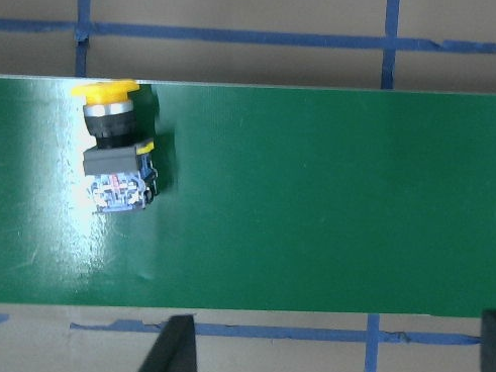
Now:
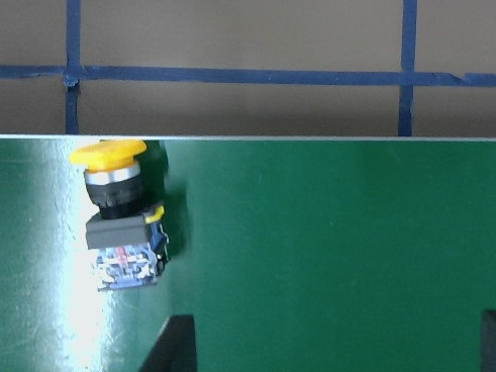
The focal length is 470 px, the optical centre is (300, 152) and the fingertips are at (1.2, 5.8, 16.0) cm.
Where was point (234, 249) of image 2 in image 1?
[217, 185]
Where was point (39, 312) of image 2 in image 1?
[39, 238]
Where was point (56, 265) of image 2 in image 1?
[55, 195]
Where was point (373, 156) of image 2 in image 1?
[343, 104]
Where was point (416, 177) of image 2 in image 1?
[388, 125]
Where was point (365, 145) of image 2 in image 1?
[336, 94]
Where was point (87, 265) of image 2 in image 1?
[83, 190]
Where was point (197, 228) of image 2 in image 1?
[183, 166]
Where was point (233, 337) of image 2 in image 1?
[214, 264]
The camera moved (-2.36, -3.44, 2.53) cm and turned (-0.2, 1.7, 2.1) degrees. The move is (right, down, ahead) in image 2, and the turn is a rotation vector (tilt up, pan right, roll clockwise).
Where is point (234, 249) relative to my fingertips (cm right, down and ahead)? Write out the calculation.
In image 1: (217, 185)
Lens distortion: small
Without the rotation = (217, 185) rotated by (0.2, -1.7, -2.1) degrees = (204, 187)
Parallax in y = 187 − 249 = -62 px
Pixels from centre = 187 − 152 = 35 px
Depth = (focal length × move down − pixels from centre × move ahead) ÷ parallax = (470 × (-3.44) − 35 × 2.53) ÷ (-62) = (-1616.8 − 88.55) ÷ (-62) = -1705.35 ÷ (-62) = 27.5 cm
Right of the camera = (x − centre x) × depth ÷ focal length = (234 − 300) × 27.5 ÷ 470 = -3.9 cm
Down from the camera = (y − centre y) × depth ÷ focal length = (249 − 152) × 27.5 ÷ 470 = 5.7 cm
Offset = (right, down, depth) − fingertips = (-3.9, 5.7, 27.5) − (1.2, 5.8, 16.0) = (-5.1, -0.1, 11.5) cm
If I closed now, would that point be between the fingertips? no
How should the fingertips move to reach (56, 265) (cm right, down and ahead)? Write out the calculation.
In image 1: (55, 195)
Lens distortion: small
Without the rotation = (55, 195) rotated by (0.2, -1.7, -2.1) degrees = (39, 203)
Parallax in y = 203 − 265 = -62 px
Pixels from centre = 203 − 152 = 51 px
Depth = (focal length × move down − pixels from centre × move ahead) ÷ parallax = (470 × (-3.44) − 51 × 2.53) ÷ (-62) = (-1616.8 − 129.03) ÷ (-62) = -1745.83 ÷ (-62) = 28.2 cm
Right of the camera = (x − centre x) × depth ÷ focal length = (56 − 300) × 28.2 ÷ 470 = -14.6 cm
Down from the camera = (y − centre y) × depth ÷ focal length = (265 − 152) × 28.2 ÷ 470 = 6.8 cm
Offset = (right, down, depth) − fingertips = (-14.6, 6.8, 28.2) − (1.2, 5.8, 16.0) = (-15.8, 1.0, 12.2) cm
If I closed now, would that point be between the fingertips? no
